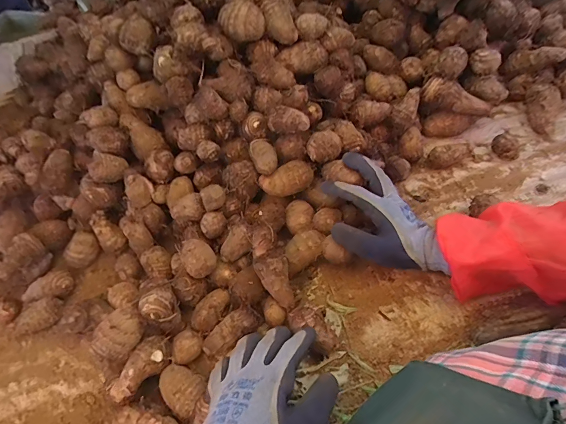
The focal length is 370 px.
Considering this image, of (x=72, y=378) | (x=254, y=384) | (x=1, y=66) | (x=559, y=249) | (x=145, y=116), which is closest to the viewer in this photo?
(x=254, y=384)

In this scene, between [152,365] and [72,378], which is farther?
[72,378]

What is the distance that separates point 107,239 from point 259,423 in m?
0.34

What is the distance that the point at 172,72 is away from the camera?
0.49m

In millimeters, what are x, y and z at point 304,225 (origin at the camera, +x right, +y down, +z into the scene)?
(27, 17, 468)

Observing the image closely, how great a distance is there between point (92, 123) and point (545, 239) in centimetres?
55.3

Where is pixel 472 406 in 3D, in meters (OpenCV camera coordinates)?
(0.109, 0.113, 0.211)

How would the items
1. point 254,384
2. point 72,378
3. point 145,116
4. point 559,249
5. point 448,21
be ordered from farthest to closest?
point 448,21
point 145,116
point 72,378
point 559,249
point 254,384

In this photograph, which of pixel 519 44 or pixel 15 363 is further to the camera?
pixel 519 44

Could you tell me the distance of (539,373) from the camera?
21.0 centimetres

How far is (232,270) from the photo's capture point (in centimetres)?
45.4

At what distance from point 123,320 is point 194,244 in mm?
111

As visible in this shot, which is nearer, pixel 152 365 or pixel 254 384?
pixel 254 384

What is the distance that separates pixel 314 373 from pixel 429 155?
352 mm

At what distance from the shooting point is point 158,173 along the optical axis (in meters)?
0.48

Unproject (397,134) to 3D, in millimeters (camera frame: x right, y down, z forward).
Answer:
(168, -114, 540)

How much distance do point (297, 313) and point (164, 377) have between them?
16.1 cm

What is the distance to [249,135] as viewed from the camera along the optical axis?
495mm

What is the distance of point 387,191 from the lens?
17.34 inches

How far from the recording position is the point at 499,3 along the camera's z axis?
1.902ft

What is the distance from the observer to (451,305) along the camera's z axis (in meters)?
0.44

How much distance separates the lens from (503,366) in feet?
0.75

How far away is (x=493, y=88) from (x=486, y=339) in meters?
0.35
